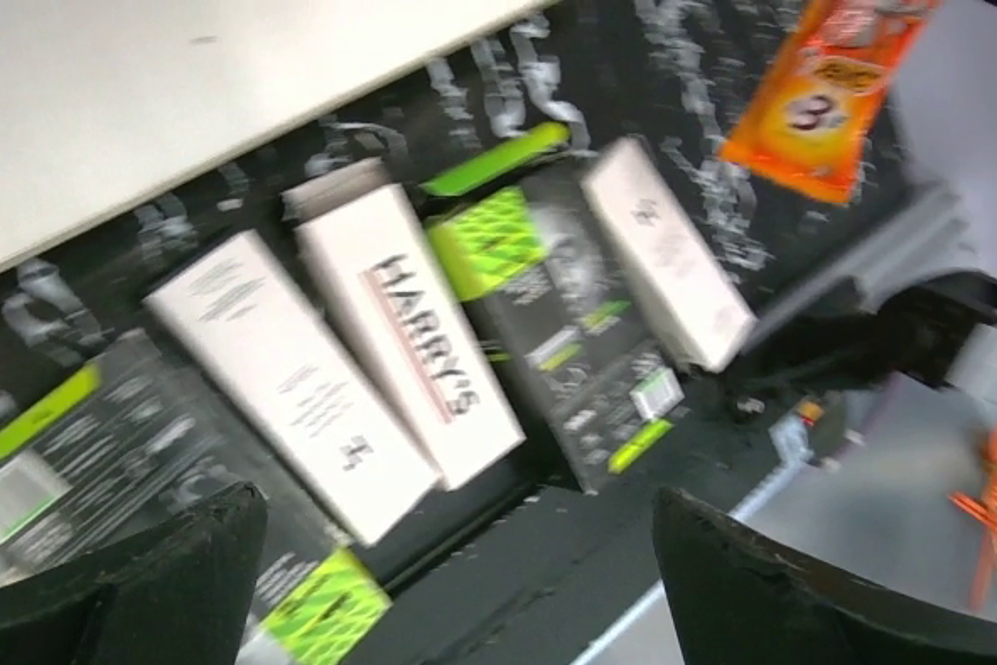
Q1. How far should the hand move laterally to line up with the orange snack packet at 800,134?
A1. 17.7 cm to the right, approximately.

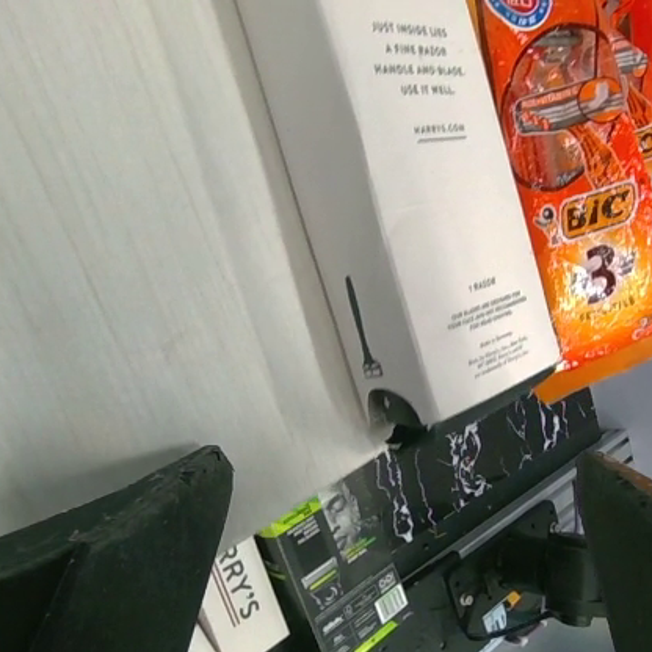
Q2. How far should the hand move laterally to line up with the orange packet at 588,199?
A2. 6.5 cm to the right, approximately.

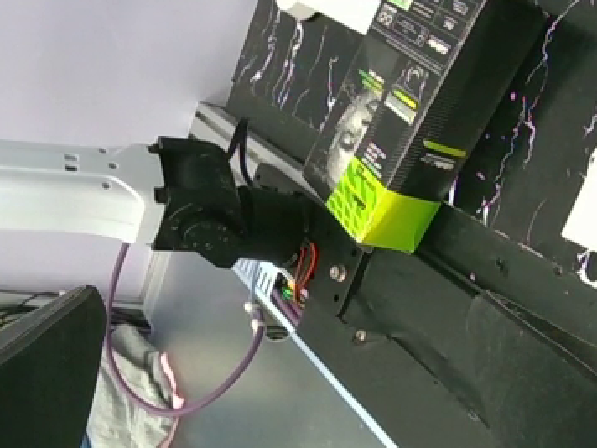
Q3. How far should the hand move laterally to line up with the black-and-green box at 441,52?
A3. 9.7 cm to the right, approximately.

